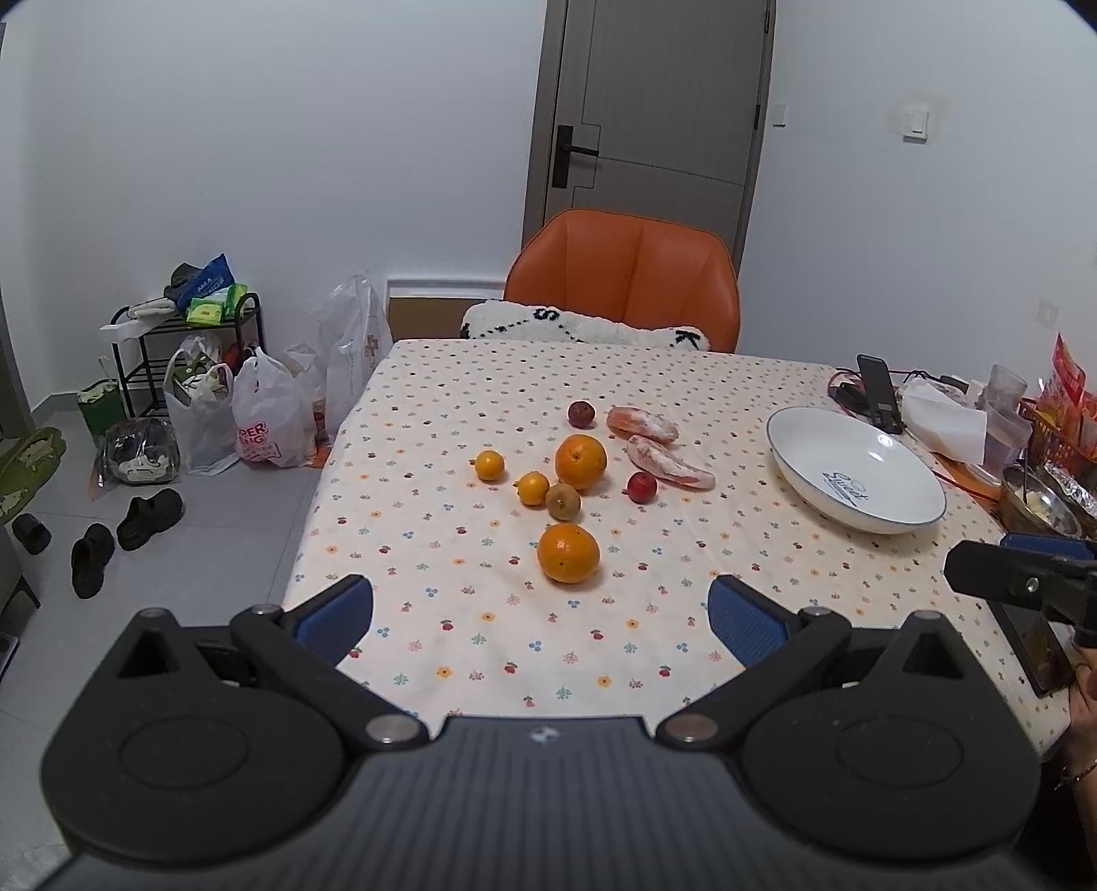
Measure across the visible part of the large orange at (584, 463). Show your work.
True span ≈ 4.1 cm
Edges: (558, 448), (603, 474)
Span in pixels = √((603 - 558)² + (474 - 448)²) = 52 px
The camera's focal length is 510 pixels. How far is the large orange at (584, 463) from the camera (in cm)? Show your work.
Depth = focal length × true span / span in pixels = 510 × 4.1 / 52 = 40.2 cm
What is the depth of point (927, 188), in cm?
89.1
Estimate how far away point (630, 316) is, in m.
1.038
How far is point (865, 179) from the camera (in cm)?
111.4
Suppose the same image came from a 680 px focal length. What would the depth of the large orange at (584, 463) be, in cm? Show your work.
Depth = focal length × true span / span in pixels = 680 × 4.1 / 52 = 53.6 cm
